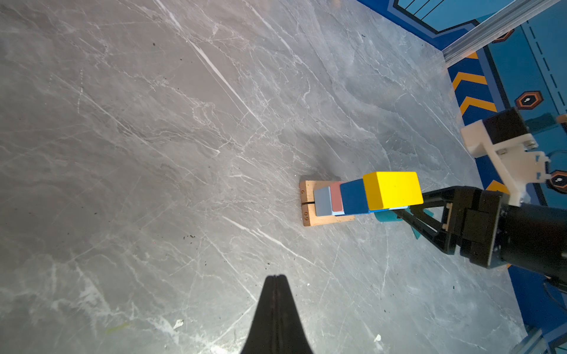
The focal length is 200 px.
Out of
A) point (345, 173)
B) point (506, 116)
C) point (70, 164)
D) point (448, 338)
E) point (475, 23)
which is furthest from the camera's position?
point (475, 23)

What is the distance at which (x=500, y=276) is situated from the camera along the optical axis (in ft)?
1.457

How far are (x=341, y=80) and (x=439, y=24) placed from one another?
47.2 centimetres

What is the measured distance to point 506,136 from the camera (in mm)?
194

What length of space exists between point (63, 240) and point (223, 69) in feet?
0.712

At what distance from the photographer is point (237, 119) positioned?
0.239 metres

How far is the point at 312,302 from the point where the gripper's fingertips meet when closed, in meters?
0.168

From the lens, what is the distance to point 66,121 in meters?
0.167

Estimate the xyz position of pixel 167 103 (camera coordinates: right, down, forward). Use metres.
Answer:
(-0.114, -0.069, 0.207)

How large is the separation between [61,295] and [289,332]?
0.605ft

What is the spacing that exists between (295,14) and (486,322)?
2.092 ft

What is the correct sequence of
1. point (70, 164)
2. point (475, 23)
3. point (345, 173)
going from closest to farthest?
point (70, 164) < point (345, 173) < point (475, 23)

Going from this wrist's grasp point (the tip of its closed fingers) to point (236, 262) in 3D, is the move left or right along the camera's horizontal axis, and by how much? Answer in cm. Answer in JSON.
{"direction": "left", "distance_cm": 4.0}

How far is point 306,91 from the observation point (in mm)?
303

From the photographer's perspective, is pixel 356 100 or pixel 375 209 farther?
pixel 356 100

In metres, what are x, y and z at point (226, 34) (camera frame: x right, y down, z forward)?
(-0.065, -0.171, 0.260)

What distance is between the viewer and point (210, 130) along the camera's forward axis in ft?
0.726

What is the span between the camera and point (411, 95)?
451 millimetres

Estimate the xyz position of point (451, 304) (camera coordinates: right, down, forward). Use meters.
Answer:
(0.303, 0.212, 0.343)

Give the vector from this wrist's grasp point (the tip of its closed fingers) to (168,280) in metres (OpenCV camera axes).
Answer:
(-0.094, 0.037, 0.080)

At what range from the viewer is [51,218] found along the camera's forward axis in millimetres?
151

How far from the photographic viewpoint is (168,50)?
0.220m

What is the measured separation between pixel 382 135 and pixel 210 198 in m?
0.321

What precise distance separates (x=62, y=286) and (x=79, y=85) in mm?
156

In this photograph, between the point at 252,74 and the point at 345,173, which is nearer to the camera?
the point at 252,74

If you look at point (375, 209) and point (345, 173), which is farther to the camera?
point (345, 173)

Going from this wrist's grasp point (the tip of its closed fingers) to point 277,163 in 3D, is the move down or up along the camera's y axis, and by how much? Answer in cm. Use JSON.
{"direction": "up", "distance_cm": 6.3}
